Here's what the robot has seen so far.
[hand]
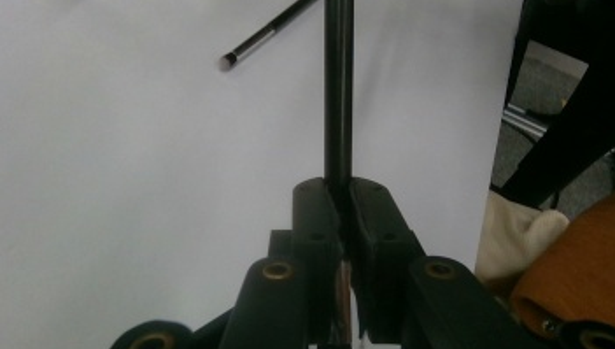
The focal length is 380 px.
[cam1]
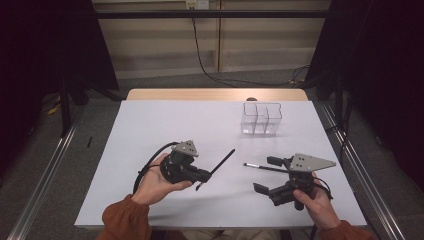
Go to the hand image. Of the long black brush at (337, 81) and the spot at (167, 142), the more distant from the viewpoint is the spot at (167, 142).
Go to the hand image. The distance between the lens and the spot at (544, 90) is 147 centimetres.
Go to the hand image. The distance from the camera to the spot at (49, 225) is 18 centimetres.
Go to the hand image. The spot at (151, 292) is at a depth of 18 centimetres.
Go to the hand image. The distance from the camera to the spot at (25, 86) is 21 centimetres.
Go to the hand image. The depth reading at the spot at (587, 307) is 23 centimetres.
